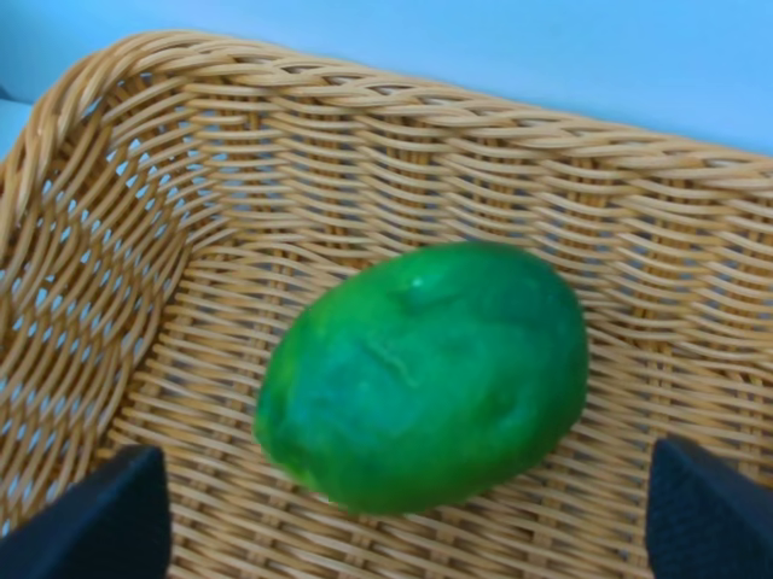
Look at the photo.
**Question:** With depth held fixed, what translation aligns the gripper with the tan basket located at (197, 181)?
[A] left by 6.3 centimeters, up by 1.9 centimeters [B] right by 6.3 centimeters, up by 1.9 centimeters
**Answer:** [A] left by 6.3 centimeters, up by 1.9 centimeters

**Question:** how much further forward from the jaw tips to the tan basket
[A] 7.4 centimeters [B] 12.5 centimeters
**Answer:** [B] 12.5 centimeters

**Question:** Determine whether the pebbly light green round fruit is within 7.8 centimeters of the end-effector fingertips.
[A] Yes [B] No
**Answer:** [A] Yes

